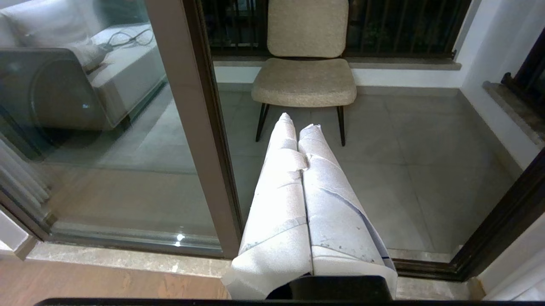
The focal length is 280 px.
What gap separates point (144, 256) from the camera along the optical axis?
4.149ft

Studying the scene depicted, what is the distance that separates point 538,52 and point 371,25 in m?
1.033

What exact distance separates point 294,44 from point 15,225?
6.243 ft

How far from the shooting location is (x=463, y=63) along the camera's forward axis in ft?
6.819

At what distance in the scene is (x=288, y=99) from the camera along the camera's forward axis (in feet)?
5.493

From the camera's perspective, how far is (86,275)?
48.71 inches

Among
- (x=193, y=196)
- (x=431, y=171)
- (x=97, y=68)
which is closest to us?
(x=97, y=68)

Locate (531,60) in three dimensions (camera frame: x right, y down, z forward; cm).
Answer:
(145.1, -56.3, 152.3)

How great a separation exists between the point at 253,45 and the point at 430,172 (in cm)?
170.2

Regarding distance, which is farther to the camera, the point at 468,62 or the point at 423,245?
the point at 468,62

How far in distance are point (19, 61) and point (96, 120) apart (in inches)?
8.20

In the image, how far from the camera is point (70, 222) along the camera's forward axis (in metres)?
1.234

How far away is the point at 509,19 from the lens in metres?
1.702

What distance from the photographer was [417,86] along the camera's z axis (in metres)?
2.252

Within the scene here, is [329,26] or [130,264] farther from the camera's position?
[329,26]

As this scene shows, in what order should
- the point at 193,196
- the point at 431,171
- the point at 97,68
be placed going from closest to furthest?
the point at 97,68 < the point at 193,196 < the point at 431,171

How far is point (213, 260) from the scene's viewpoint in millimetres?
1248

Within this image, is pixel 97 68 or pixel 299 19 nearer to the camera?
pixel 97 68

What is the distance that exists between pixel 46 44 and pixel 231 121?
5.113 feet

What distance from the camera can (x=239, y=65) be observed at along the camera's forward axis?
92.94 inches

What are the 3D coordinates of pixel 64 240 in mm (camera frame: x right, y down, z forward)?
(-1016, 390, 1312)

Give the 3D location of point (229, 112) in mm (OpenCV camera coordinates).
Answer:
(-363, -389, 2244)

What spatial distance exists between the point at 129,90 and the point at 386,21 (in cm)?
203.6
